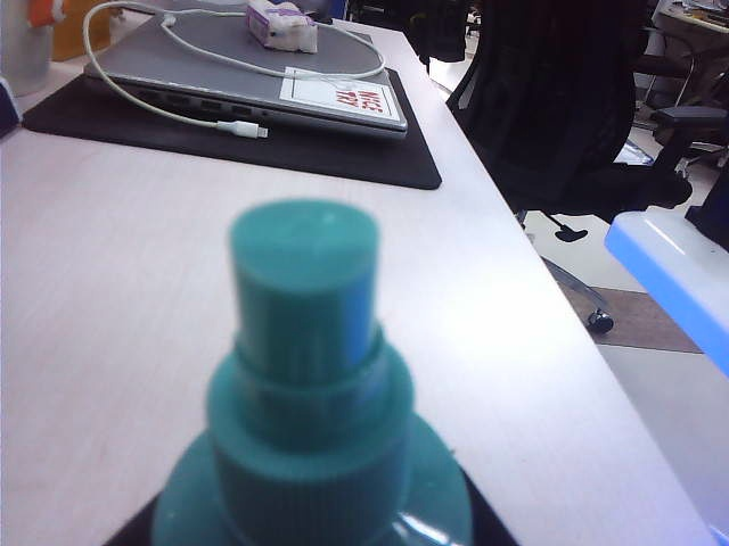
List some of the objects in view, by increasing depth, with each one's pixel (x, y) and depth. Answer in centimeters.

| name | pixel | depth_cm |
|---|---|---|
| black desk mat | [78, 109] | 33.9 |
| gray laptop | [156, 69] | 37.1 |
| orange box | [67, 33] | 41.9 |
| black office chair | [546, 100] | 88.7 |

